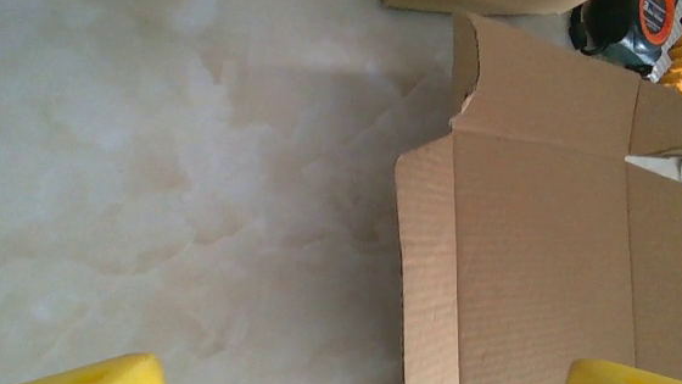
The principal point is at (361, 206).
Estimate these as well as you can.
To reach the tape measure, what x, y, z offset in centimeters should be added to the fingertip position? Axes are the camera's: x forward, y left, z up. (21.0, -16.6, 15.0)
